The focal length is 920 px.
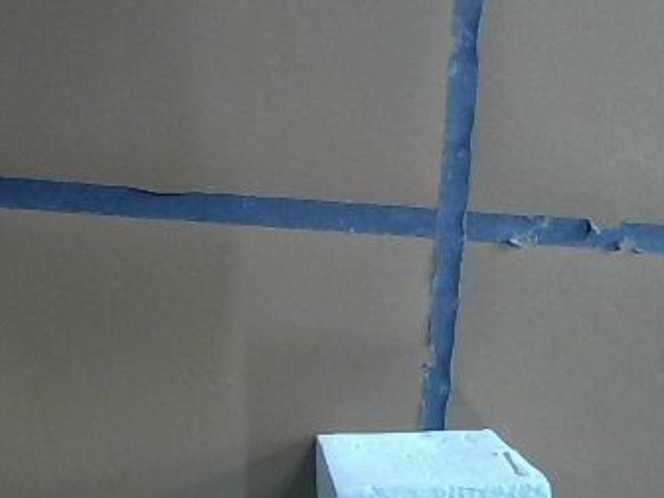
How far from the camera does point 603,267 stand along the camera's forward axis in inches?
12.34

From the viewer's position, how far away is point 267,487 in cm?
30.6

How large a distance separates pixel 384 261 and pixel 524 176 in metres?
0.055

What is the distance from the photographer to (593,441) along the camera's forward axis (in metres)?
0.317

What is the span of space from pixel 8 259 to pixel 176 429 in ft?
0.253

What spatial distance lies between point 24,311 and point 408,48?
0.150 metres

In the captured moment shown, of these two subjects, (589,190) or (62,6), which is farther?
(589,190)

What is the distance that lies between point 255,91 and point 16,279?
98mm

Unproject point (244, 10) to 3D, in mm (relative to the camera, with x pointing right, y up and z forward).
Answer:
(-28, 76, 294)

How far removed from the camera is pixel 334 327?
0.999 feet

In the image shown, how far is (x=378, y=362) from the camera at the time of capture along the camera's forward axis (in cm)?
30.7

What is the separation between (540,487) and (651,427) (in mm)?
86

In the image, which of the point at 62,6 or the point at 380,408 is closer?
the point at 62,6

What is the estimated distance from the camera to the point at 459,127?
0.305m

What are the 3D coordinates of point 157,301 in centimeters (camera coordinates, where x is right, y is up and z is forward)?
(-5.7, -1.7, 29.7)

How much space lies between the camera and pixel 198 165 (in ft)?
0.971

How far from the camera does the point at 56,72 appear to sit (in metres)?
0.289

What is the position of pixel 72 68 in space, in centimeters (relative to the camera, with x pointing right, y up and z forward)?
(-8.2, 5.7, 28.9)

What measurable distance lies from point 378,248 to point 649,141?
3.87 inches

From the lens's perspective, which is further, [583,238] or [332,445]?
[583,238]

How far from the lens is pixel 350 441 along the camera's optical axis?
0.297 metres
